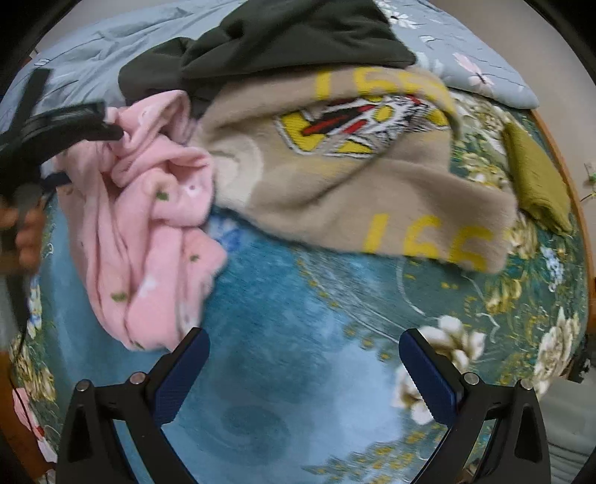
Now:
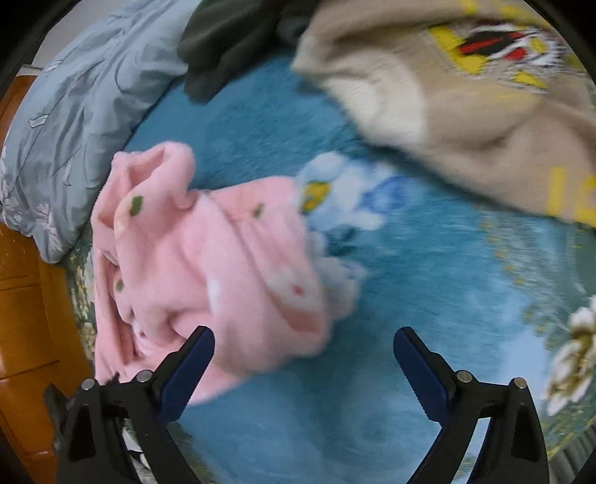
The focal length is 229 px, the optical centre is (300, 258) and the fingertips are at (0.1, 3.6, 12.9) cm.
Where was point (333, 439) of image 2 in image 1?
[205, 431]
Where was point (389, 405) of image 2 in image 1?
[241, 401]
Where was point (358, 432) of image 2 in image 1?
[221, 425]
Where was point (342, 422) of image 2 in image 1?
[205, 414]
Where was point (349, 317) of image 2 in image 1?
[198, 325]
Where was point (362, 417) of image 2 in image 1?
[221, 411]
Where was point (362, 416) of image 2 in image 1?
[221, 409]
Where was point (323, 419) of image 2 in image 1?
[193, 410]
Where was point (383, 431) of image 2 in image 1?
[242, 425]
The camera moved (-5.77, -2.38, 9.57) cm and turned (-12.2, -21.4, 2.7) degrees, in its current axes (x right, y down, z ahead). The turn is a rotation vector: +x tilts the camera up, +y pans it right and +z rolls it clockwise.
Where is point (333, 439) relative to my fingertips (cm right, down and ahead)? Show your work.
Match in image 1: (205, 431)
Lens distortion: large, but it has little effect on this depth
With the camera's turn undone = (205, 431) rotated by (12.2, 21.4, -2.7) degrees = (307, 357)
Parallax in y = 357 - 439 = -82 px
Pixels from centre = 357 - 258 = 99 px
Depth = (focal length * move down - pixels from centre * move ahead) / parallax = (229 * (-2.38) - 99 * 9.57) / (-82) = (-545.02 - 947.43) / (-82) = -1492.45 / (-82) = 18.2 cm
Right of the camera ~ 3.5 cm
Down from the camera ~ 19.0 cm
Offset = (right, down, depth) - fingertips = (3.5, 19.0, 18.2) - (0.1, 3.6, 12.9) = (3.4, 15.4, 5.3) cm
Between the fingers? no
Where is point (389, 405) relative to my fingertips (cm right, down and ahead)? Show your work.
Match in image 1: (241, 401)
Lens distortion: too large to triangulate
Estimated depth ~ 16.9 cm
Right of the camera ~ 8.2 cm
Down from the camera ~ 13.7 cm
Offset = (right, down, depth) - fingertips = (8.2, 13.7, 16.9) - (0.1, 3.6, 12.9) = (8.1, 10.1, 4.0) cm
Between the fingers? no
